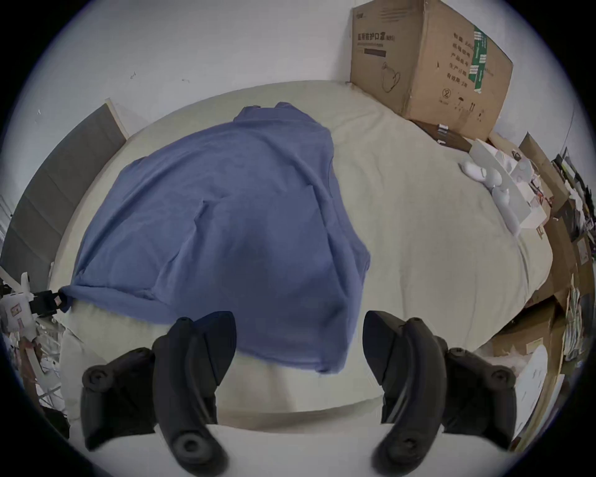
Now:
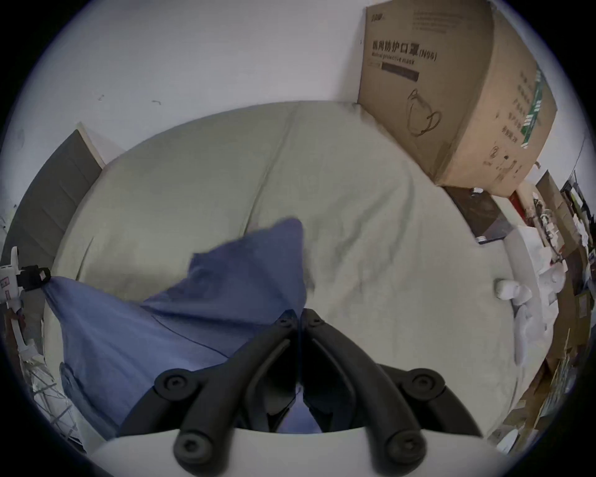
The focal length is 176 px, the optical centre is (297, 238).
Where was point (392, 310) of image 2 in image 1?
[369, 150]
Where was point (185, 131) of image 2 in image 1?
[213, 100]
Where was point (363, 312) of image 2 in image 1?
[350, 149]
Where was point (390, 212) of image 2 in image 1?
[365, 121]
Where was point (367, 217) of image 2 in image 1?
[349, 121]
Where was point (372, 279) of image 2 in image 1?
[354, 139]
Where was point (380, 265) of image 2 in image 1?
[359, 135]
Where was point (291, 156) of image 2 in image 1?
[300, 102]
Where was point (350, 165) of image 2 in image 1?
[339, 105]
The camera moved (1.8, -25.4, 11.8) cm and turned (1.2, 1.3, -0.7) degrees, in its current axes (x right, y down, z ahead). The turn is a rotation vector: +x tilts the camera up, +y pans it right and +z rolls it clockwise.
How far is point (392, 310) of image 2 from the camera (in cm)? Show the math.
Match in image 1: (369, 150)
Lens distortion: too large to triangulate
Estimated depth ≈ 18.9 cm
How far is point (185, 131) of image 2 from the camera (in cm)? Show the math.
Match in image 1: (213, 100)
Lens distortion: too large to triangulate
Estimated depth ≈ 51.8 cm
